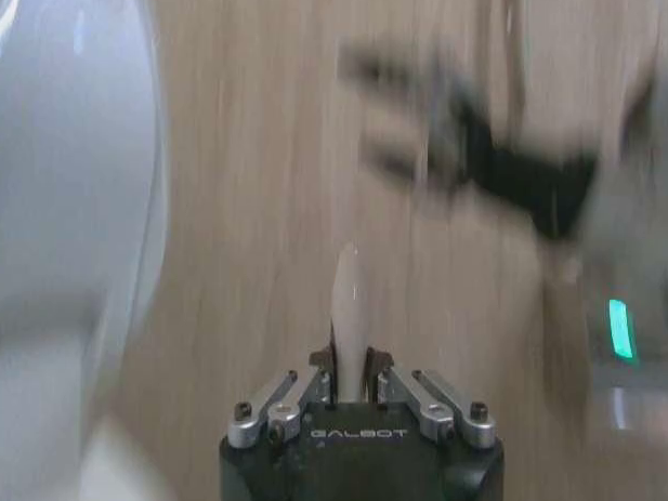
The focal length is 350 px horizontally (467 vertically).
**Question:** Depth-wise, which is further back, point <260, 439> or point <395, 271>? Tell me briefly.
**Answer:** point <395, 271>

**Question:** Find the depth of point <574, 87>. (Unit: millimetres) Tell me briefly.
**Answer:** I'd estimate 447 millimetres.

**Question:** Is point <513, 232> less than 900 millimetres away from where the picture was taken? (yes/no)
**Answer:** Yes

